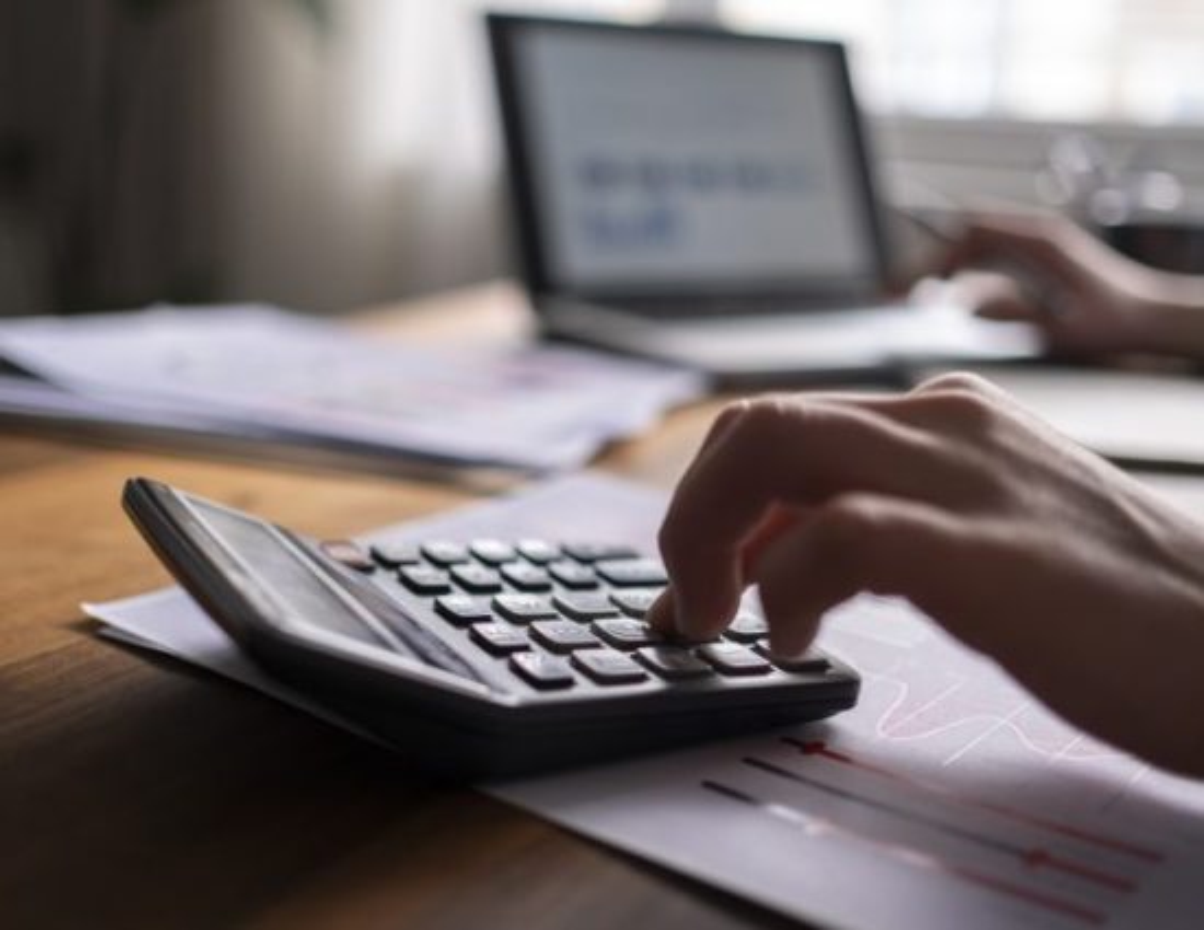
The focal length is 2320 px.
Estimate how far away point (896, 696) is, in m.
0.58
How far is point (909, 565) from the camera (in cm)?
51.6
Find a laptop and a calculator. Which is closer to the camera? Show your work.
Laptop: at (710, 202), depth ≈ 122.5 cm
Calculator: at (478, 642), depth ≈ 55.5 cm
Comparison: 55.5 < 122.5
Answer: calculator
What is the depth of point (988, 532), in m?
0.53
